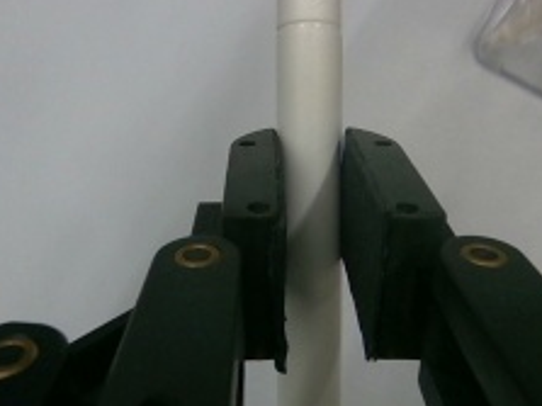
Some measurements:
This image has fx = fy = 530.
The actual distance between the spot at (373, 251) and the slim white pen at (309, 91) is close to 3.0 cm.
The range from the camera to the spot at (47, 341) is 6.2 cm.
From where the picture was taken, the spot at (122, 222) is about 18.7 cm away.
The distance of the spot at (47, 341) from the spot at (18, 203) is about 14.8 cm.
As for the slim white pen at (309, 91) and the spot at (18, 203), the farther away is the spot at (18, 203).
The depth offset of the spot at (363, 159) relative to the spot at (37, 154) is -10.4 cm.
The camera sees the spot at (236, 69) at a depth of 19.3 cm.
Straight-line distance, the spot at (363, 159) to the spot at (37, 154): 14.7 cm.
